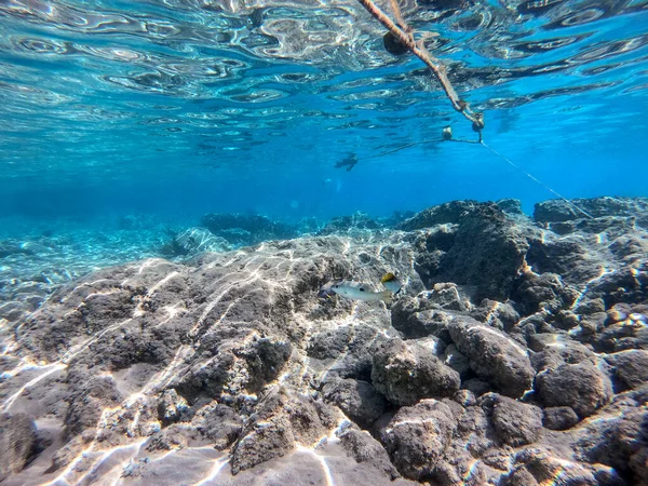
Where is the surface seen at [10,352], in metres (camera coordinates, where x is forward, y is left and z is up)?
(3.79, 3.92, -1.37)

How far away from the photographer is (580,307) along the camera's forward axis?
17.3 feet

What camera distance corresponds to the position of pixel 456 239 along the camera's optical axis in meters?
8.08

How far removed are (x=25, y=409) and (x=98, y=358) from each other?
71cm

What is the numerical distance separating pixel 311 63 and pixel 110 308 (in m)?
12.9

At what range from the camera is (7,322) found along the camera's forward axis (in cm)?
601

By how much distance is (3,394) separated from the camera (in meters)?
3.27

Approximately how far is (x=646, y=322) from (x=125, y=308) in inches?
283

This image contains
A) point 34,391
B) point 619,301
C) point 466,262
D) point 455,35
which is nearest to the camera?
point 34,391

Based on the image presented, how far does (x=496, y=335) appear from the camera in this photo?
3615 mm

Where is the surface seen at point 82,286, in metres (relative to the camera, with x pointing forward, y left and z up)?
(4.38, 3.49, -0.63)

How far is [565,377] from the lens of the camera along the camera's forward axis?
3.11m

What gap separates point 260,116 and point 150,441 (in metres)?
20.8

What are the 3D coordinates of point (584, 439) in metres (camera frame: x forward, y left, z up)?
(2.54, -2.19, -1.65)

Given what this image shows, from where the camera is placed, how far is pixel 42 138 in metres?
23.9

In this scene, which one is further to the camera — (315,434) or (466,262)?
(466,262)

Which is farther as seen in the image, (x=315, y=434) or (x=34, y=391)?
(x=34, y=391)

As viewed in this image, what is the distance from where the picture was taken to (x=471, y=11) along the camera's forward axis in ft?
32.1

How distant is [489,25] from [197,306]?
1324 centimetres

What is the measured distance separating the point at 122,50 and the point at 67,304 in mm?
11992

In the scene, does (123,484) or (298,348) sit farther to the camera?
(298,348)

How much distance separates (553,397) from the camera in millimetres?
3066

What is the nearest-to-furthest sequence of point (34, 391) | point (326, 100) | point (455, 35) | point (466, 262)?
point (34, 391)
point (466, 262)
point (455, 35)
point (326, 100)
